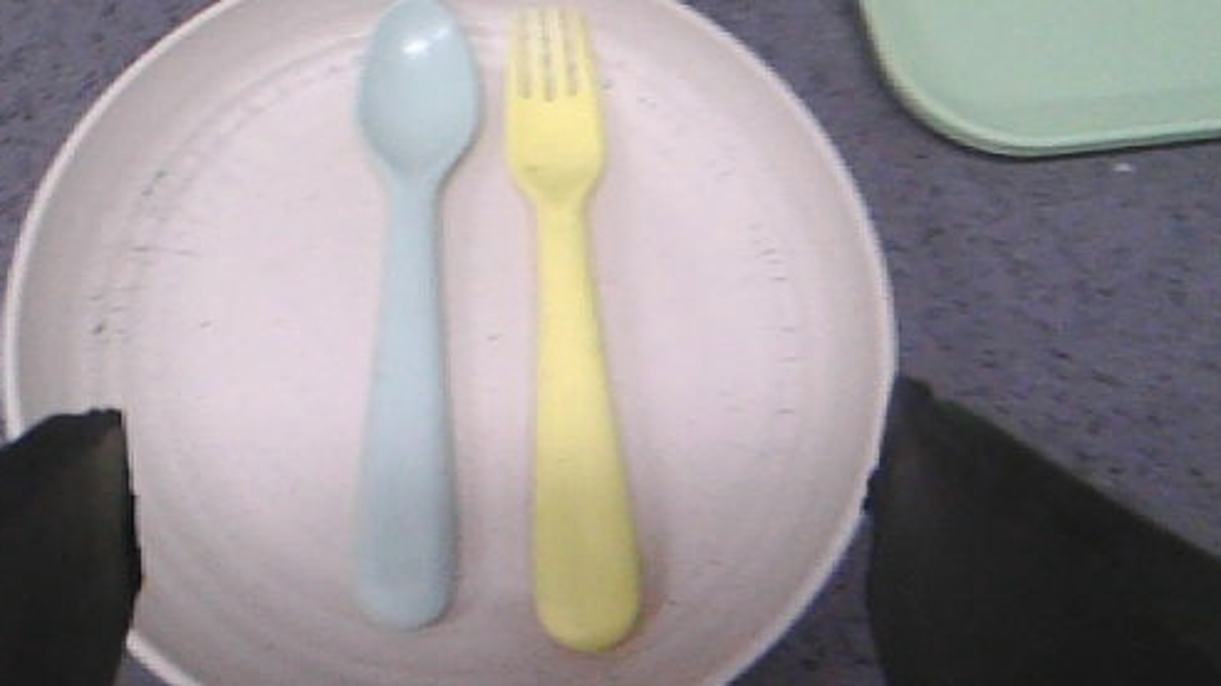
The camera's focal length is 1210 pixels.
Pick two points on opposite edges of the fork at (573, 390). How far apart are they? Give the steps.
Physical size ≈ 16.2 cm
Opposite edges: (548, 8), (591, 650)
Size in pixels = √((591 - 548)² + (650 - 8)²) = 643 px
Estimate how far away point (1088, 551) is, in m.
0.080
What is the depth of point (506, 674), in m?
0.261
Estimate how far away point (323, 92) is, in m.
0.329
